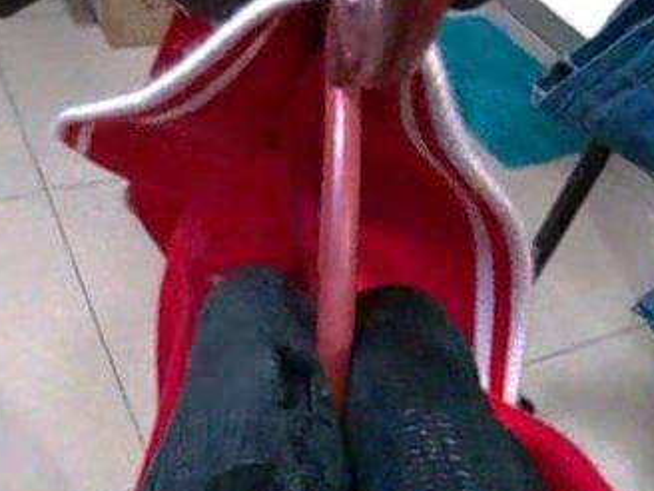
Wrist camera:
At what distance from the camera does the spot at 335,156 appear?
Roughly 83 mm.

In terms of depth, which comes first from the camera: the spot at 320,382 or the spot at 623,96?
The spot at 320,382 is closest.

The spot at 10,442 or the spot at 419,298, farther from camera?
The spot at 10,442.

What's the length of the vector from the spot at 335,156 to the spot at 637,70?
It comes to 557 mm.

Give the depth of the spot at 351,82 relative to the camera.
82 mm or so.

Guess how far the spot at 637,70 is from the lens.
Its depth is about 584 mm.

